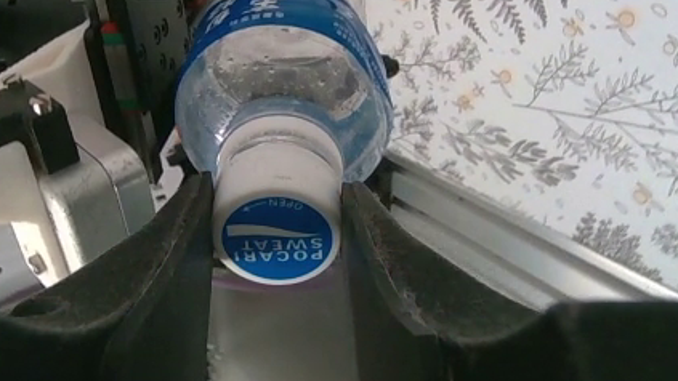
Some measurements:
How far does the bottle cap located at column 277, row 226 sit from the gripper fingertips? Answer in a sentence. Right now, the bottle cap located at column 277, row 226 is 1.7 cm from the gripper tips.
